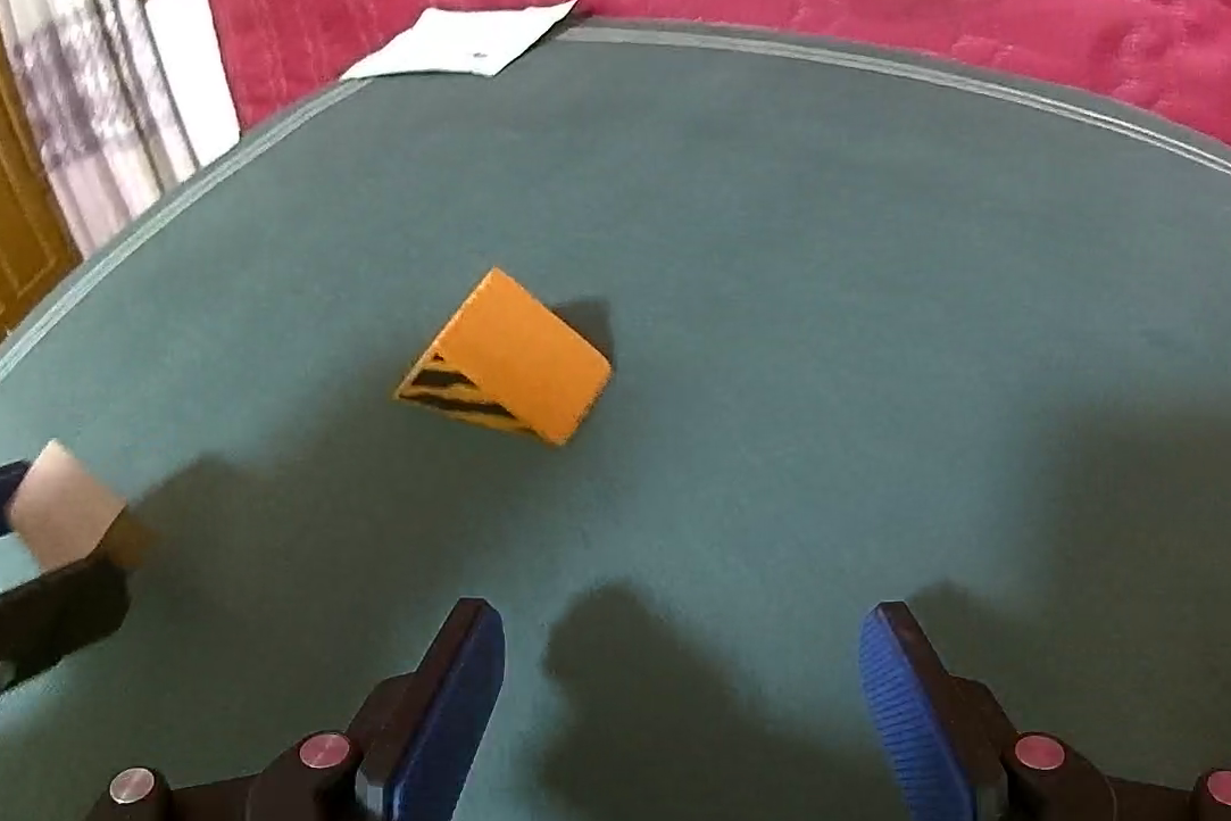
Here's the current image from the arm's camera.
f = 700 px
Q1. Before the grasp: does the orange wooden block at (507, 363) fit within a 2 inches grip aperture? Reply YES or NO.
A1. YES

